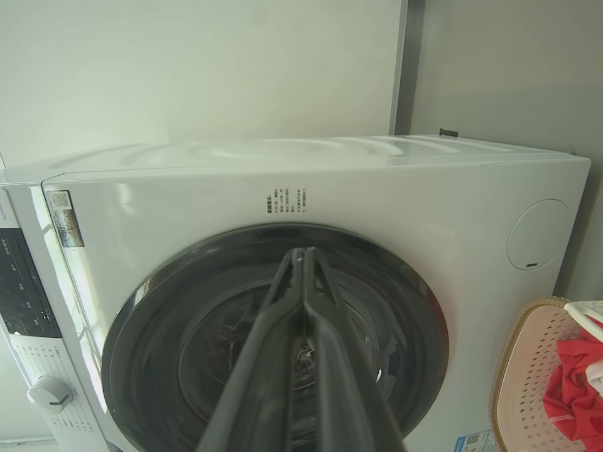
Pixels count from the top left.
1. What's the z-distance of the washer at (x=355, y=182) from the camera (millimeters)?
About 397 millimeters from the camera.
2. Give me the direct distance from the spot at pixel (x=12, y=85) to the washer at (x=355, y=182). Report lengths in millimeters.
It's about 958 millimeters.
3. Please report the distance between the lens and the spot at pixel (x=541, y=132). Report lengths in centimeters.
That's 54.0 centimeters.
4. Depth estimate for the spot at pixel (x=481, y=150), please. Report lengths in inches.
It's 21.0 inches away.
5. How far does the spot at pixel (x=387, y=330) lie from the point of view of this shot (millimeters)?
450 millimeters or so.
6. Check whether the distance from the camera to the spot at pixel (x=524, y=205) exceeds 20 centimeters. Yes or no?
yes
